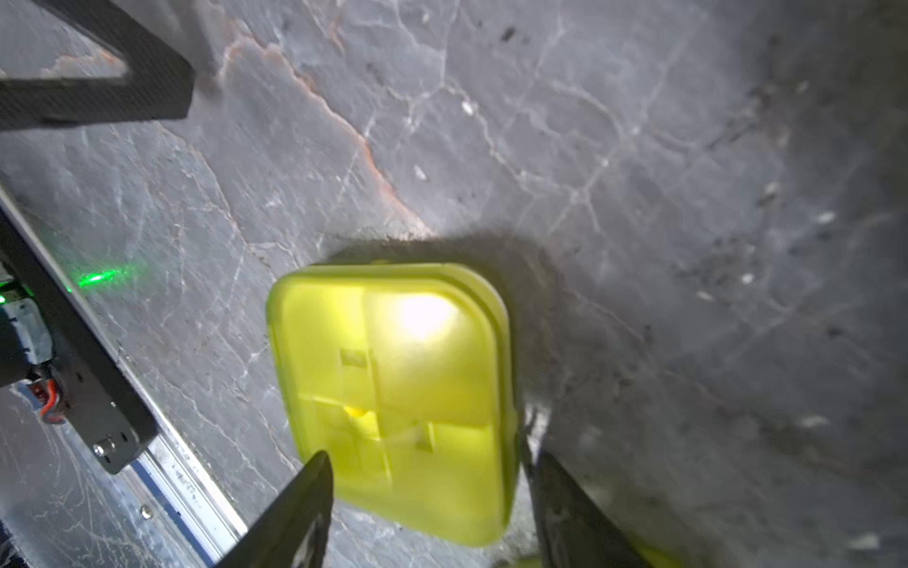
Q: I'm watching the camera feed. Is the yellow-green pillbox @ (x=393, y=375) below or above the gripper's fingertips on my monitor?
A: above
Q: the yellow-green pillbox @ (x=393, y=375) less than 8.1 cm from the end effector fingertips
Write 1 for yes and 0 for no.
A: 1
